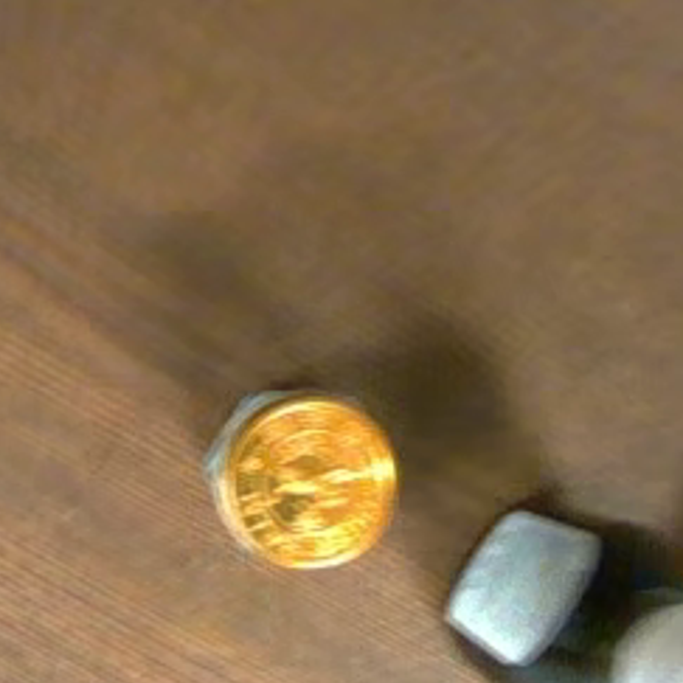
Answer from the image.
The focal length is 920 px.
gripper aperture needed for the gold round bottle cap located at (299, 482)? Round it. 0.04 m
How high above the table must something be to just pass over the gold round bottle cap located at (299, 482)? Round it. 0.05 m
